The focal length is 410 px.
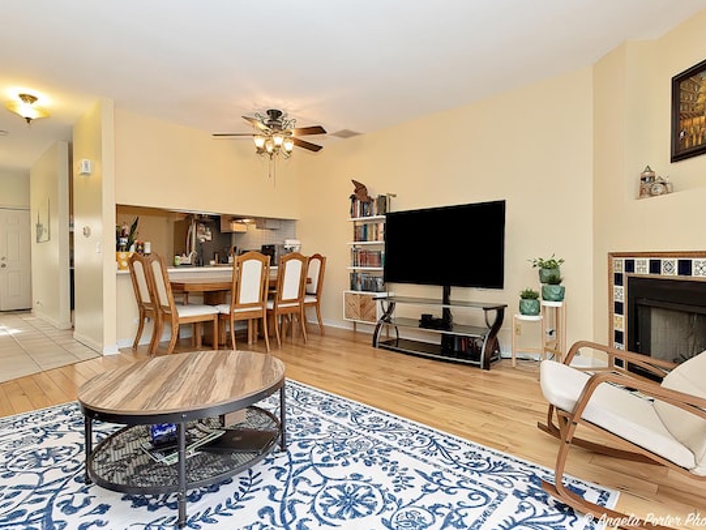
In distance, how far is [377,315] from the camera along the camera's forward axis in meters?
4.99

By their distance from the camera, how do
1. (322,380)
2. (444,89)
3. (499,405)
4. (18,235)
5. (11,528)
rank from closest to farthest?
(11,528) → (499,405) → (322,380) → (444,89) → (18,235)

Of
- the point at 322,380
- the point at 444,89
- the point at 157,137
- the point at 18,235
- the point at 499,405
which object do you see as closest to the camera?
the point at 499,405

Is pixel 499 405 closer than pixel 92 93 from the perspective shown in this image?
Yes

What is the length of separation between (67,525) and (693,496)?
8.28 feet

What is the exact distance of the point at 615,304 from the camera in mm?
3272

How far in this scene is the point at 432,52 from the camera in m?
3.22

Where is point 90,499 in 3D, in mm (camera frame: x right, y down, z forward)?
(-1088, 971, 1705)

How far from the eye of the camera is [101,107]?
4133 mm

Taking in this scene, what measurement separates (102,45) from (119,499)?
10.2 feet

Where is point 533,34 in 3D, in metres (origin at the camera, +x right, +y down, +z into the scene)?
(1.32, -1.68, 2.94)

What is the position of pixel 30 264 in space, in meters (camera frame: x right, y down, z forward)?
(-6.17, -0.02, 7.84)

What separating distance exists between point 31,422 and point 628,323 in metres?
4.15

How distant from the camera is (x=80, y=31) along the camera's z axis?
9.49 ft

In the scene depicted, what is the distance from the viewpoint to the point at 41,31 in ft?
9.51

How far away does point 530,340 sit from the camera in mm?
3896

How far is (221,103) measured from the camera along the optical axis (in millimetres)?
4209

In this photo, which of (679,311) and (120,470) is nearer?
(120,470)

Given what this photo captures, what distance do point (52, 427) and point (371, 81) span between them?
11.6ft

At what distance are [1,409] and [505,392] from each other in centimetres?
346

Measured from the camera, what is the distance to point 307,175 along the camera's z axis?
6.06 metres

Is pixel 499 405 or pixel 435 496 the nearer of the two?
pixel 435 496

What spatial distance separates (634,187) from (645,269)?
2.13 ft
